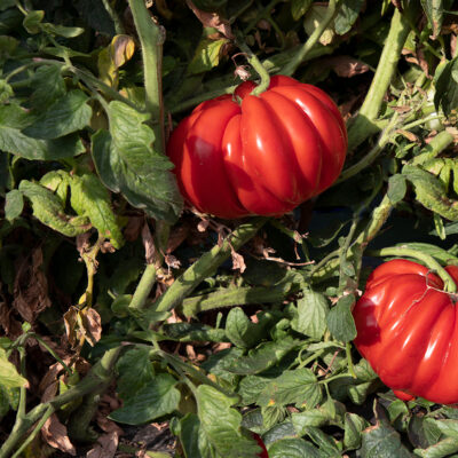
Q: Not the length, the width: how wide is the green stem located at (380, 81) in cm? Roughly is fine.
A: 1
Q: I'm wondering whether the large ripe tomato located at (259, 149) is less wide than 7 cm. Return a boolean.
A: false
